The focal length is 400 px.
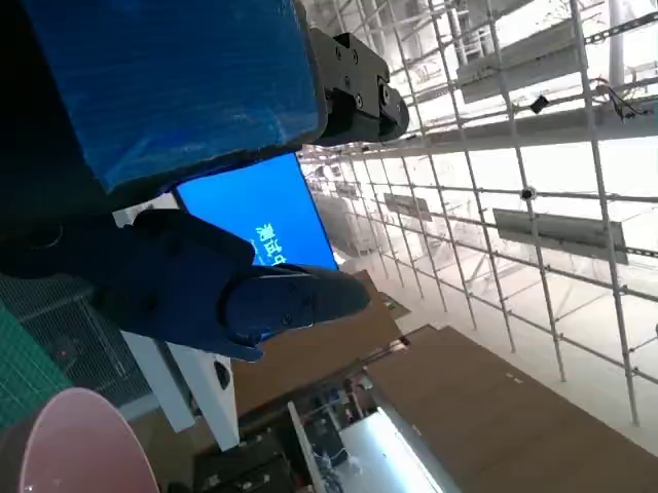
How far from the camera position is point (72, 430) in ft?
1.00

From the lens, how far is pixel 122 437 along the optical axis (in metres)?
0.33

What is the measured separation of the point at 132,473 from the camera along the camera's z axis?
1.069 feet

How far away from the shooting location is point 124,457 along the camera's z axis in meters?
0.33

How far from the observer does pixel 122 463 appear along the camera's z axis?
12.77 inches
